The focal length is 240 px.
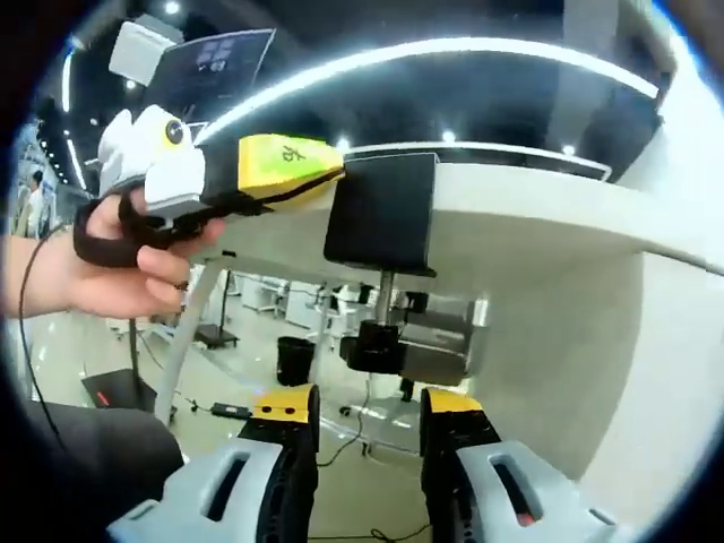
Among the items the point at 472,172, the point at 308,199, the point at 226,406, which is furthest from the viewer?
the point at 226,406

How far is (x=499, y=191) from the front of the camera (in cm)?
8.3

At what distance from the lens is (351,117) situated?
2757 mm

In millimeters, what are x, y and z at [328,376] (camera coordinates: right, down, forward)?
(-316, 736, 1578)

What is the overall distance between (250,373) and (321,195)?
1.555m

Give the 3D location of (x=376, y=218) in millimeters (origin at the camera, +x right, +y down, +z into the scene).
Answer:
(1, -23, 100)

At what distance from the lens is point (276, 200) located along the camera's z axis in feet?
0.348

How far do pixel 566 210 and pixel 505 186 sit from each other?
2.9 cm

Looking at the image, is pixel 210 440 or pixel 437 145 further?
pixel 437 145

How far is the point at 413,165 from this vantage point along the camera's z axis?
0.096 metres

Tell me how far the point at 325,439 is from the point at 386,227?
106.0 centimetres

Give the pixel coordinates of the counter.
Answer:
(544, 214)

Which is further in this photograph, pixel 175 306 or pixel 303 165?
pixel 175 306

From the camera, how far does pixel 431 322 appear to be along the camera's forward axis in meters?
1.278

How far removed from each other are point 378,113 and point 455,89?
3.542 ft

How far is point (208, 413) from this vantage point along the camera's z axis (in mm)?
721

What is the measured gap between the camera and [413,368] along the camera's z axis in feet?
2.894

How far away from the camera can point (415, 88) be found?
2113 mm
